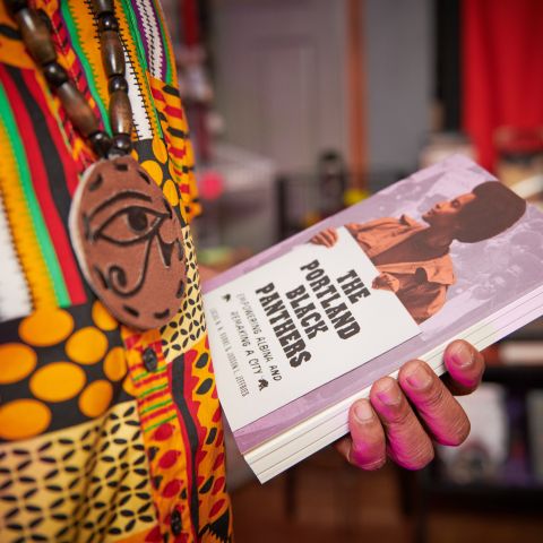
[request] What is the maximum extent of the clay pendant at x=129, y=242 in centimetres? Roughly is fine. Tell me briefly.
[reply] Estimated 9 centimetres.
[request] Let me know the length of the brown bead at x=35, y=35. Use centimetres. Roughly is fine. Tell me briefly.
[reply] Around 3 centimetres long.
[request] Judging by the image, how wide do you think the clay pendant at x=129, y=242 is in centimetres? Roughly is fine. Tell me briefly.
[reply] Around 5 centimetres, I'd say.
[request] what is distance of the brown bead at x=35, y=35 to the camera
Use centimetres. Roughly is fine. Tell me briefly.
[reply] It's 39 centimetres away.
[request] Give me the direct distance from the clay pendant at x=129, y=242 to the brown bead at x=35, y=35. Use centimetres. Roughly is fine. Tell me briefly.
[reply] I'd say 11 centimetres.
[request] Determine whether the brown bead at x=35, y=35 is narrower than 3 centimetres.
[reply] Yes.
